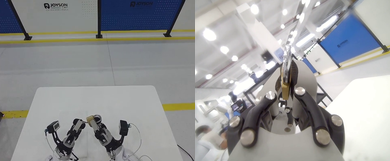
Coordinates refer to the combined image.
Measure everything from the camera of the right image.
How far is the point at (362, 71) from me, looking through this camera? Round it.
Close to 2.0 meters.
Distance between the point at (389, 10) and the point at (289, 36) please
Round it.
5.9 meters
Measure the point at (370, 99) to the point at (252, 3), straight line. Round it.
Just about 4.3 meters.
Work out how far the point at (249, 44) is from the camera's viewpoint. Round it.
Its depth is about 5.4 meters.
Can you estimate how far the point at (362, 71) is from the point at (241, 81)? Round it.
Roughly 7.3 meters in a straight line.
